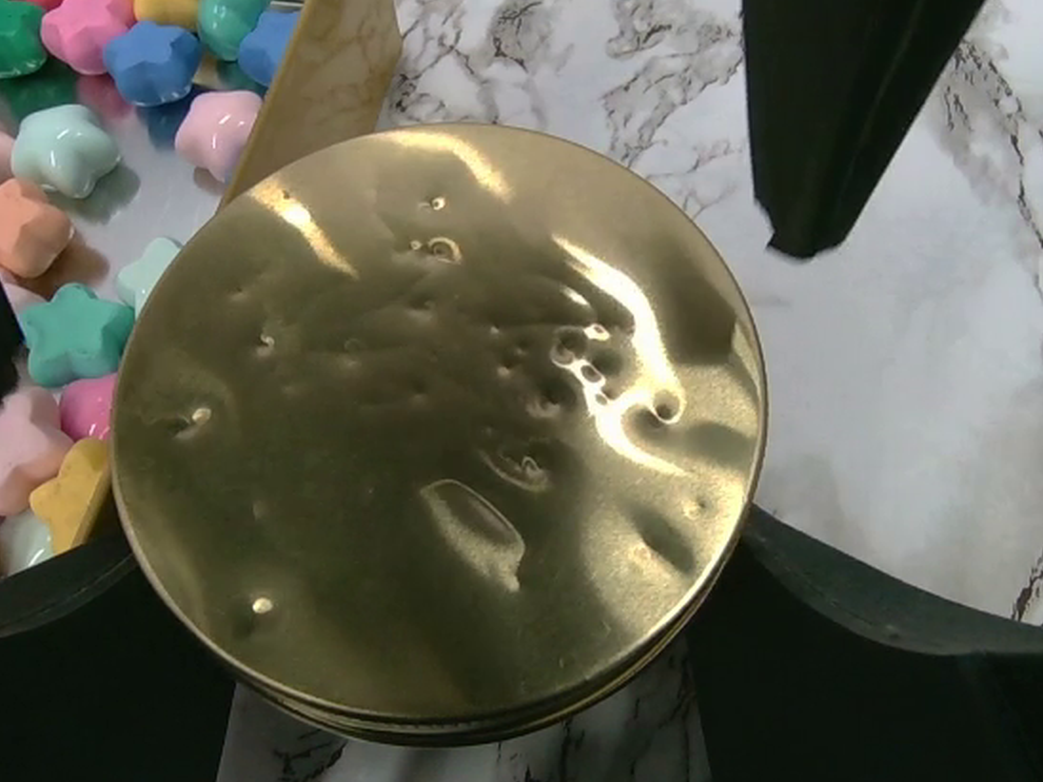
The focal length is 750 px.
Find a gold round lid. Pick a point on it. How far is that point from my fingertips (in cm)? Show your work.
Where the fingertips would meet: at (471, 481), depth ≈ 14.9 cm
Gold round lid: at (442, 402), depth ≈ 9.0 cm
Forward = object depth − fingertip depth = 9.0 − 14.9 = -5.9 cm
Right of the fingertips ≈ -0.1 cm
Down from the fingertips ≈ -1.7 cm
Straight-line distance = √(forward² + right² + down²) = √((-5.9)² + (-0.1)² + (-1.7)²) = 6.1 cm
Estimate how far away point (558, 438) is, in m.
0.088
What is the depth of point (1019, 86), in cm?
19.9
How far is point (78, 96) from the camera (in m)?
0.203
